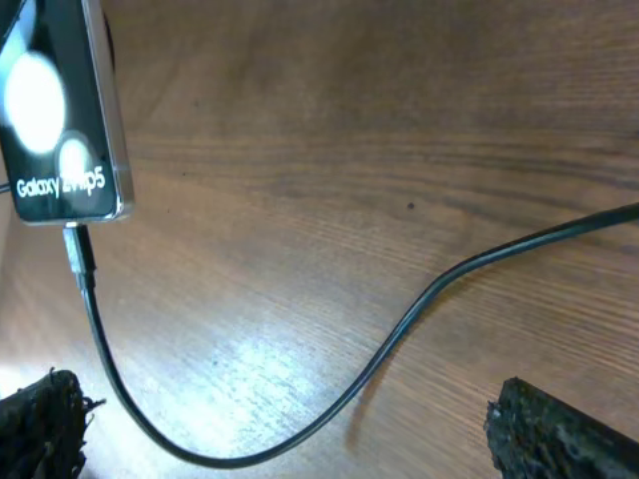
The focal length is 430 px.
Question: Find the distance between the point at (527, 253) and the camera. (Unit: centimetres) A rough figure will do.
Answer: 17 cm

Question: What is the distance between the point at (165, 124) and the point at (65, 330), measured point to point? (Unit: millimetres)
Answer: 274 mm

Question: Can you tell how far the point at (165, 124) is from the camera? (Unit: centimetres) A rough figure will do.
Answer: 37 cm

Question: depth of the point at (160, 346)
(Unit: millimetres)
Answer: 334 mm

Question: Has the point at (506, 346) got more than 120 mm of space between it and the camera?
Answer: Yes

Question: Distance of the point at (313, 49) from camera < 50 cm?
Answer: Yes

